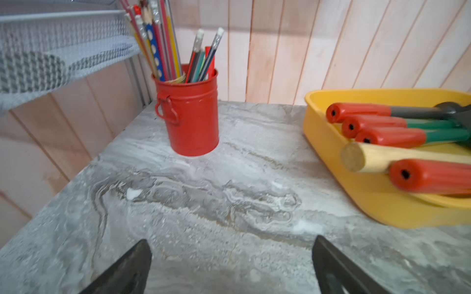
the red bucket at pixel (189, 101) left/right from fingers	Left by 6 centimetres.
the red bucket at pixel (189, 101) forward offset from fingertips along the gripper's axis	16 centimetres.
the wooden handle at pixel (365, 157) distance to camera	13 centimetres.
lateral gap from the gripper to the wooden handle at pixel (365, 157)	Right by 11 centimetres.
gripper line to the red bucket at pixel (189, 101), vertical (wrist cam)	Up by 4 centimetres.
